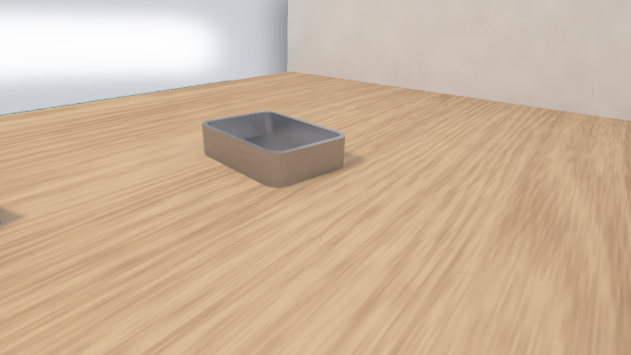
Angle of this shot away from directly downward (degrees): 67
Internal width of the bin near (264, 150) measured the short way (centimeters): 7.9
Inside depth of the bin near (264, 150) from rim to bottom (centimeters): 2.4
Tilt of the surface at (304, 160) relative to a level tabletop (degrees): 90
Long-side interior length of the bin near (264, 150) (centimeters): 10.8
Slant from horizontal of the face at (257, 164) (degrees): 90
